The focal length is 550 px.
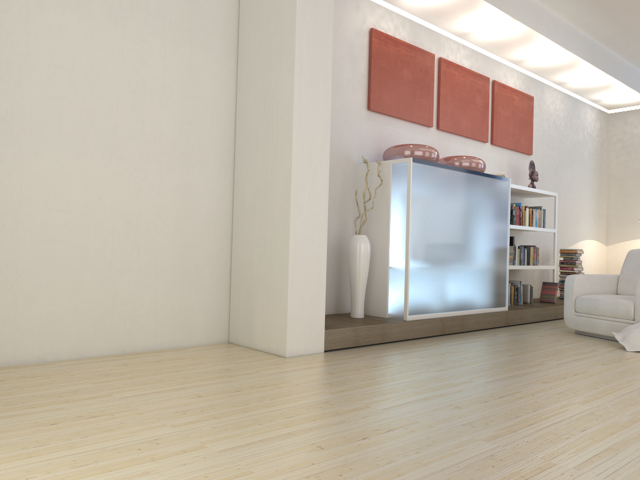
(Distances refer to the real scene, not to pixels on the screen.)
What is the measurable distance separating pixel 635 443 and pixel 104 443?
2.09 m

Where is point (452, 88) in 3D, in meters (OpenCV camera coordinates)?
(1.49, -1.70, 6.23)

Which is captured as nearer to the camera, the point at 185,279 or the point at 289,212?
the point at 289,212

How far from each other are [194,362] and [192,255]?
0.88m

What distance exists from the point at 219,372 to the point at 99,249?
1.18 meters

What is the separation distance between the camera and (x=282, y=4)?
396 cm

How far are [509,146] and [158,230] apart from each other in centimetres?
489

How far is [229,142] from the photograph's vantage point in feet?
14.2

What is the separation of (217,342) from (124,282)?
2.91ft

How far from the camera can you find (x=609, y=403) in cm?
285

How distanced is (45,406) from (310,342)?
6.06ft

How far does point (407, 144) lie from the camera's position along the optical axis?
16.6ft

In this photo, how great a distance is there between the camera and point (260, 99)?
412 cm

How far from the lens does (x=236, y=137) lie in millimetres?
4344

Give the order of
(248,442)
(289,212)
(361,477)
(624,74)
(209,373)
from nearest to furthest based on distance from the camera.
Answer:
1. (361,477)
2. (248,442)
3. (209,373)
4. (289,212)
5. (624,74)

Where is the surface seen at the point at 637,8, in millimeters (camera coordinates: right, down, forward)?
(3590, -2621, 6273)

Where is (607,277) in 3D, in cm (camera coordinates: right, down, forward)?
(289, 38, 557)

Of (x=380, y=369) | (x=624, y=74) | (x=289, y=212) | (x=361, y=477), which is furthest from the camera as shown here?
(x=624, y=74)

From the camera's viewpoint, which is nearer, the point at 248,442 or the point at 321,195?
the point at 248,442

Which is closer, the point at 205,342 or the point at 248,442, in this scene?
the point at 248,442

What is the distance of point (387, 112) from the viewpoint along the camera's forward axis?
18.0 feet

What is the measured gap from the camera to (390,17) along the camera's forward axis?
5.58 metres

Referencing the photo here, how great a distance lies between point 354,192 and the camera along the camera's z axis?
5.22 metres
